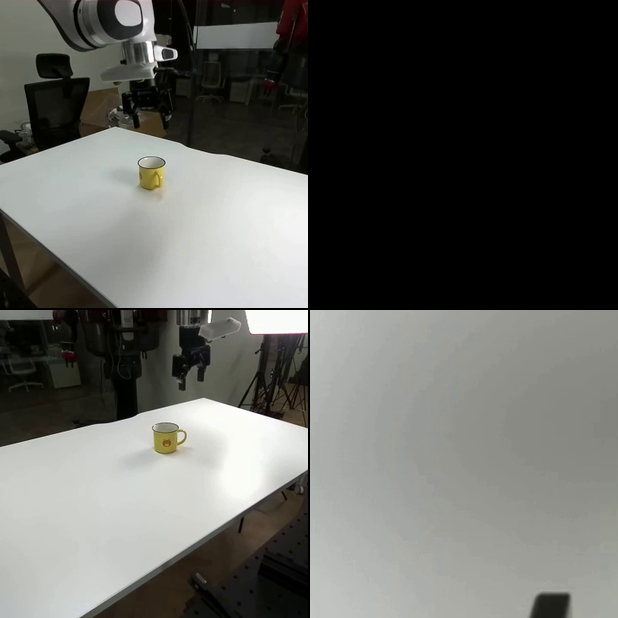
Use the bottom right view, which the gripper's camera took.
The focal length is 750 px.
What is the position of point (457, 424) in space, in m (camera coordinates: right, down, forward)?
(-0.002, -0.021, 0.414)

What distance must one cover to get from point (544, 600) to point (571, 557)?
0.907ft

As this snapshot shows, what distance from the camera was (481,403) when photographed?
0.406 meters

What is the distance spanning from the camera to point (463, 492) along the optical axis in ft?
1.402

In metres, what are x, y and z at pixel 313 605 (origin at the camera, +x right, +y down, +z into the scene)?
(-0.089, 0.087, 0.486)

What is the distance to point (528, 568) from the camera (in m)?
0.431

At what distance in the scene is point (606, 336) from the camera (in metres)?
0.372

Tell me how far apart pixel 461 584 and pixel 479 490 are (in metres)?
0.061

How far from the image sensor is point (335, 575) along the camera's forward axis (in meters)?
0.473

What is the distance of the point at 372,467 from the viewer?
1.442 feet

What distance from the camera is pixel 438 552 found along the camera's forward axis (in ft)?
1.461

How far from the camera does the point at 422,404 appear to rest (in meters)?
0.417

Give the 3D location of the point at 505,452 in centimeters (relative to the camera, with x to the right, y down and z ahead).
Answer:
(2.3, -0.6, 41.1)

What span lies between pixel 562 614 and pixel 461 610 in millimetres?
317

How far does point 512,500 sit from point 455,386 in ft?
0.223

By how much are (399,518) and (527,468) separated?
8.3 cm

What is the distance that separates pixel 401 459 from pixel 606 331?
0.135 meters

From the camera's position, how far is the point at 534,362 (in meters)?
0.389

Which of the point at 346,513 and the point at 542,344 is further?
the point at 346,513
